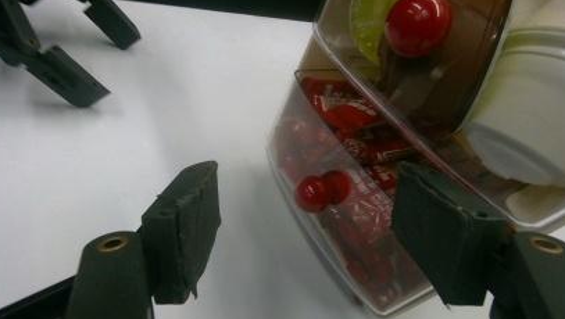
Q1. How far away from the viewer does the surface at (486, 138) sit? A rough figure will do.
A1. About 10 cm.

Q2. Estimate the camera's range to the small red knob at (322, 190). A rough figure will do.
A2. About 14 cm.

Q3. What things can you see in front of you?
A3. Clear drawers with red knobs, red packets, a white tub, a white surface

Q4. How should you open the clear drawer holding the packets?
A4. Grip its round knob and pull gently straight out, keeping the drawer level.

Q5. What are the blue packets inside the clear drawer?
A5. The packets are red, not blue.

